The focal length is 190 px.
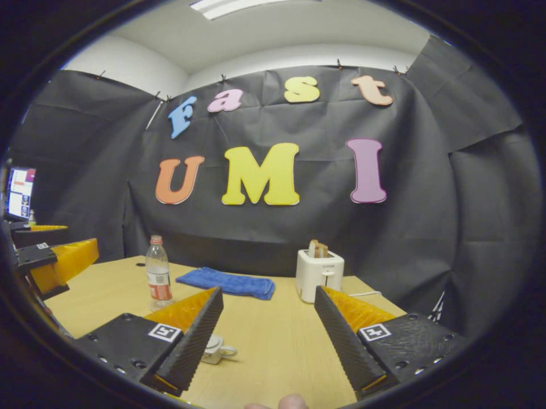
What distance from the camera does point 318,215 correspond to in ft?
2.560

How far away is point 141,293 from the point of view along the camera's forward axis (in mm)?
423

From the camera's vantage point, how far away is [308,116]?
890 millimetres

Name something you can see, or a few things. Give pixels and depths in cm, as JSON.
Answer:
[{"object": "white teapot", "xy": [216, 348], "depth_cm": 19.5}]

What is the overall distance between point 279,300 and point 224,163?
31.31 inches

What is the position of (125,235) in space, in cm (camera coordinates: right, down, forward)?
(-115.2, 24.0, 110.6)

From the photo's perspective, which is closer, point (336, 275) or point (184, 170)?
point (336, 275)

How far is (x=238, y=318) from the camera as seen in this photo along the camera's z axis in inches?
15.33

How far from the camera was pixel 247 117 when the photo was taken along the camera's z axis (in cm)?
99.3

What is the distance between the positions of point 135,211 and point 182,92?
48.37 inches

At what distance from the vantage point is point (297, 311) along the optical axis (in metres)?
0.457

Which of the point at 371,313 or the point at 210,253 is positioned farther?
the point at 210,253

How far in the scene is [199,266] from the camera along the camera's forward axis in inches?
35.20

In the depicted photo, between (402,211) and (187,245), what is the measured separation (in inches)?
43.13

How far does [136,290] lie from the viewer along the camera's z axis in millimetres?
437

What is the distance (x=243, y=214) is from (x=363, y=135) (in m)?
0.732

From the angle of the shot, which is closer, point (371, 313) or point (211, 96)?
point (371, 313)

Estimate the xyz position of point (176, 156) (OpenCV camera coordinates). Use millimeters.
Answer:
(-640, -383, 1103)
